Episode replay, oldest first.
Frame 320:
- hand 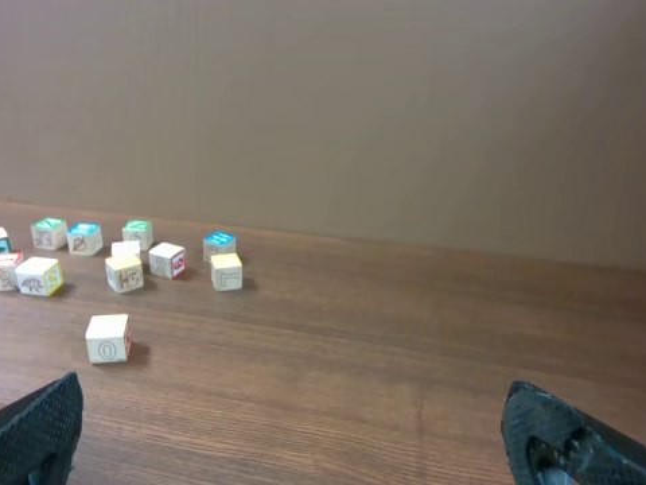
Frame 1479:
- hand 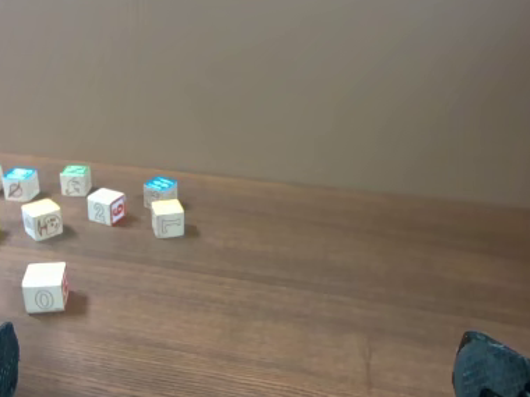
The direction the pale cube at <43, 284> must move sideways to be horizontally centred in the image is right.
